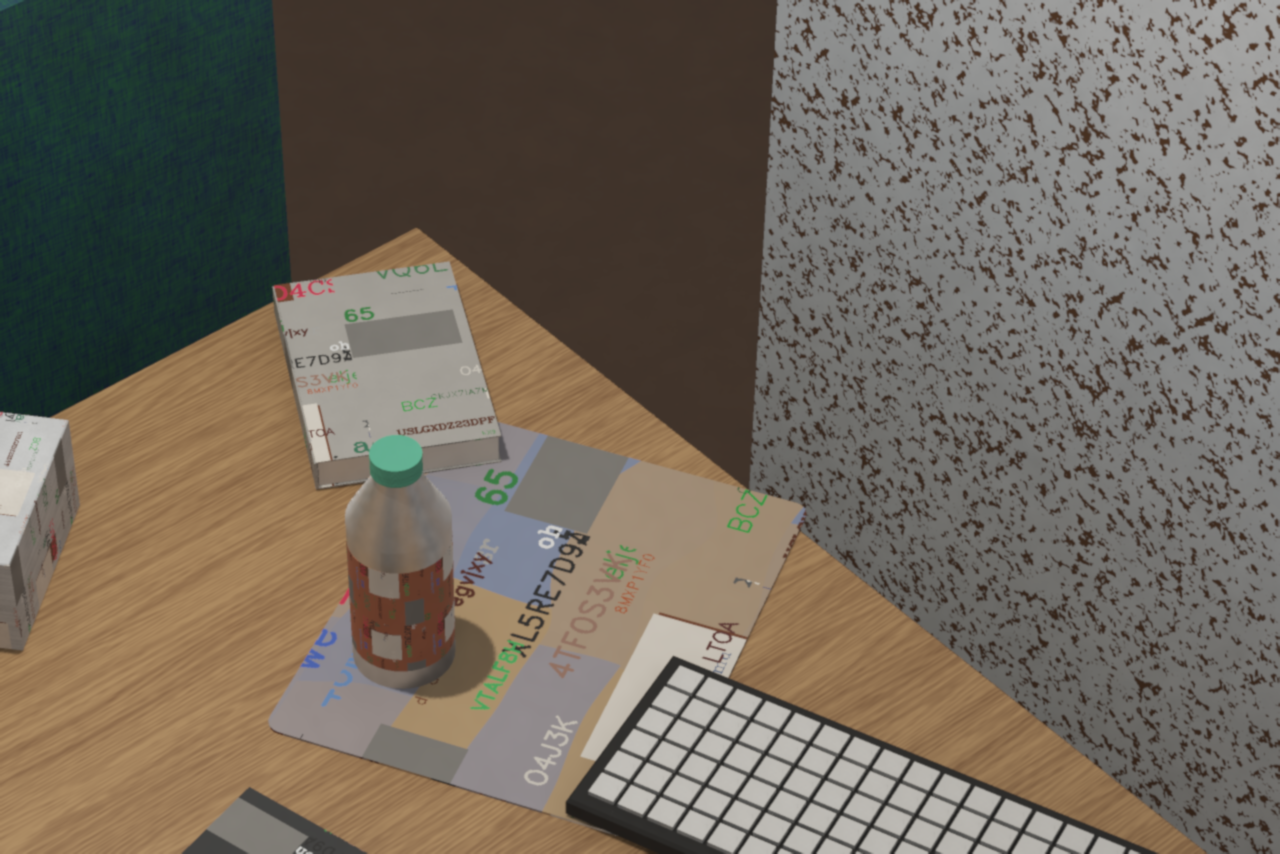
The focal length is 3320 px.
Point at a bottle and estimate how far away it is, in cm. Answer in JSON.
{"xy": [400, 570], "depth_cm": 189.0}
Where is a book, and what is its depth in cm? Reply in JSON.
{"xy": [384, 370], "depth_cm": 212.7}
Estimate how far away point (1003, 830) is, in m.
1.865
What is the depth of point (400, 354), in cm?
213.9
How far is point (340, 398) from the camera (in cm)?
210.7
